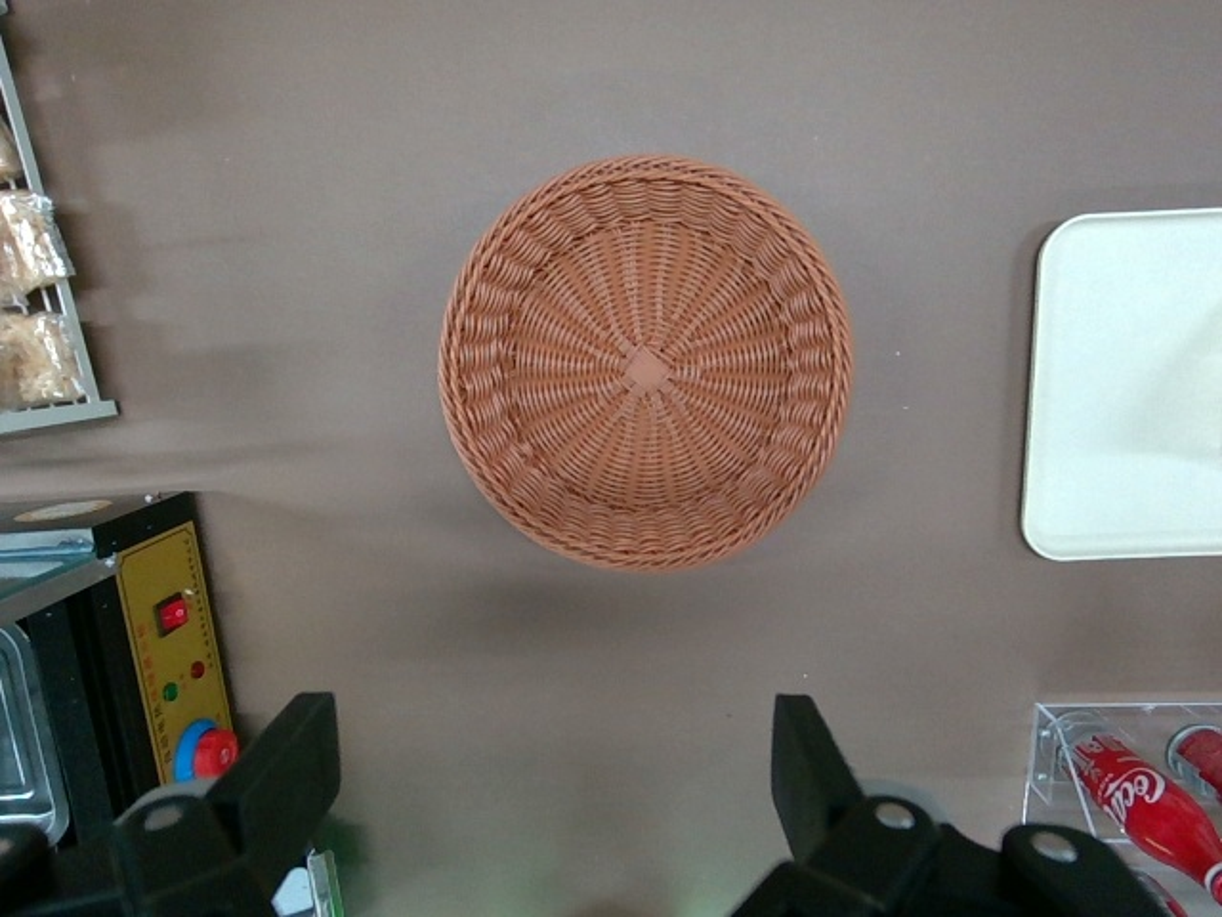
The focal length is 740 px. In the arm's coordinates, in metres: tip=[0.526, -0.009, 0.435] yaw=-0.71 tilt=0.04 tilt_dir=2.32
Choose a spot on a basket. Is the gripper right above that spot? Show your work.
Basket: at (646, 363)
Going straight down, the gripper lands at: (620, 448)
Gap right in the image ~ 0.021 m
Gap up in the image ~ 0.065 m
Image right, in the arm's axes = (cos(yaw), sin(yaw)) = (cos(-0.71), sin(-0.71)) = (0.758, -0.652)
Image up, in the arm's axes = (-sin(yaw), cos(yaw)) = (0.652, 0.758)
Move = gap right * image right + gap up * image up = 0.021 * (0.758, -0.652) + 0.065 * (0.652, 0.758) = (0.058, 0.036) m
Target = tip + move = (0.526, -0.009) + (0.058, 0.036) = (0.584, 0.027) m
Distance to move = sqrt(0.058**2 + 0.036**2) = 0.068 m
Lined up (within 0.02 m)? 0.068 >= 0.02, so no
